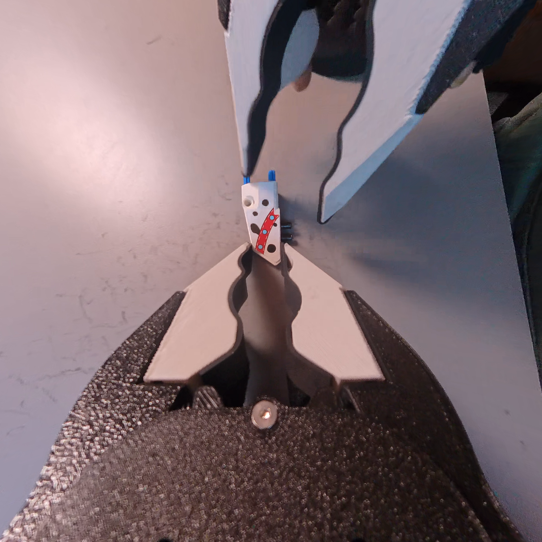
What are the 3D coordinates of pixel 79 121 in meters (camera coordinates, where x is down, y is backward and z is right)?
(-0.114, -0.174, -0.146)

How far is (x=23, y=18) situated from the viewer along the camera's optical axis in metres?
0.192

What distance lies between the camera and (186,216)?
0.524 ft

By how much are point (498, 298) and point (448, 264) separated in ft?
0.121

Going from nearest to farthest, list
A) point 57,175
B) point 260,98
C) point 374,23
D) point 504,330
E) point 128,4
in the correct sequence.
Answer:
1. point 374,23
2. point 260,98
3. point 504,330
4. point 57,175
5. point 128,4

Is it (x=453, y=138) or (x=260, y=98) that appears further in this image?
(x=453, y=138)

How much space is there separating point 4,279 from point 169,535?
0.651 feet

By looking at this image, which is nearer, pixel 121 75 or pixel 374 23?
pixel 374 23

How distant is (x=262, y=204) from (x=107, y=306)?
120mm

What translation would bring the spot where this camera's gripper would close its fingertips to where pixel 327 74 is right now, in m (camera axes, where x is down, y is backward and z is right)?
(-0.142, -0.028, 0.045)

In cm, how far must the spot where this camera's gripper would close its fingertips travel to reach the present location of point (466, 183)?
15.0

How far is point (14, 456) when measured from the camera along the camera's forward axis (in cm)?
13.0

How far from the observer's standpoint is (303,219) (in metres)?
0.160

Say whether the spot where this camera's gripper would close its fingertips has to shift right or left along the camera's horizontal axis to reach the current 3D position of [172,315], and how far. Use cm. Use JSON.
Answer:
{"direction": "left", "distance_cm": 3.6}

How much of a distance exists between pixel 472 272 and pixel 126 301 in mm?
229

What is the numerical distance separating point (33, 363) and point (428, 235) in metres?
0.268

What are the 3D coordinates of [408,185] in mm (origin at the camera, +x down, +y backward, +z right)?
(-62, -164, 99)

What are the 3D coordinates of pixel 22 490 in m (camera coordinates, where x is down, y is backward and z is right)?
(0.122, -0.126, -0.138)

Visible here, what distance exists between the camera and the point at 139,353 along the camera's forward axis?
0.070 meters

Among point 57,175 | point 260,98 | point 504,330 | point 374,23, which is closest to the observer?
point 374,23

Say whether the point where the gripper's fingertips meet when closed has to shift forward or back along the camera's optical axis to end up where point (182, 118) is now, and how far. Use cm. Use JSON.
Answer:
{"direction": "forward", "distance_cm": 2.2}

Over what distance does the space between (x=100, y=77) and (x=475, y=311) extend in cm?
32.5

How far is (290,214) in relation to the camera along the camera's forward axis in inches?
6.31

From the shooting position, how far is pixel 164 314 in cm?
8.4

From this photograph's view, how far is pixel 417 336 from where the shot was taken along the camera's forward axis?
144 millimetres

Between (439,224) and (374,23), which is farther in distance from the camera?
(439,224)

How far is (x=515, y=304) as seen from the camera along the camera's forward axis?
0.147 m
